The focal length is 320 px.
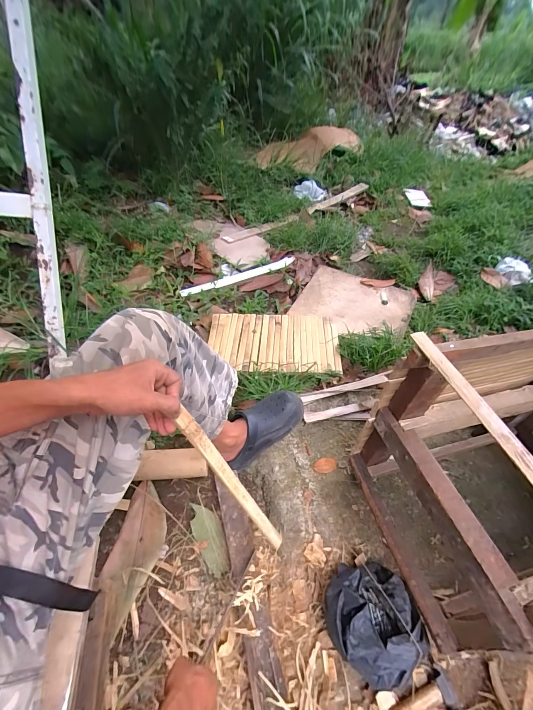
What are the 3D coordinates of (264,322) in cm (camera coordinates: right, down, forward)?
(-0.9, -12.2, 120.0)

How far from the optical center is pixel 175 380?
0.411 meters

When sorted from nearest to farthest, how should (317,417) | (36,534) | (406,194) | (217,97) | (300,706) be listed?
(36,534), (300,706), (317,417), (217,97), (406,194)

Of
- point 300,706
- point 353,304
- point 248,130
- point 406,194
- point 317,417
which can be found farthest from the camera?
point 406,194

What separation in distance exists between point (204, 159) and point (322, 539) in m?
2.060

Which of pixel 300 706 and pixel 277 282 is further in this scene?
pixel 277 282

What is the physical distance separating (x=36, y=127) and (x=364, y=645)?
117.2cm

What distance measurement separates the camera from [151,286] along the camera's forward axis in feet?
4.196

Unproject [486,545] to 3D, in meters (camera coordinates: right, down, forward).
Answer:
(0.317, 0.276, 0.457)

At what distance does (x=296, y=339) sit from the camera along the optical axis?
1.147m

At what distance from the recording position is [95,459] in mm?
413

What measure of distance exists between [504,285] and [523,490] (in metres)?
0.959

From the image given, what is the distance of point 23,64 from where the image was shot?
630 mm

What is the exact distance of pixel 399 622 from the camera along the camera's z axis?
1.871 feet

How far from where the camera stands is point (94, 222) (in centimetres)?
146.3

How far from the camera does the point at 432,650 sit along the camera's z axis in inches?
22.82

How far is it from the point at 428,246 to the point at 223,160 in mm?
1326

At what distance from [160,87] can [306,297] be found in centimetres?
104.6

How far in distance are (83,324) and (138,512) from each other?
691 mm

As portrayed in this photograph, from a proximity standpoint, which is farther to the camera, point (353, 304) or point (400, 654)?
point (353, 304)

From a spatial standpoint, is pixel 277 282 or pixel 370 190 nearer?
pixel 277 282

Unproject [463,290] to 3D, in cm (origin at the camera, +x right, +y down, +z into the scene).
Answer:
(88.6, -29.0, 142.2)

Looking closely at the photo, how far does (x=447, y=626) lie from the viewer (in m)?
0.551
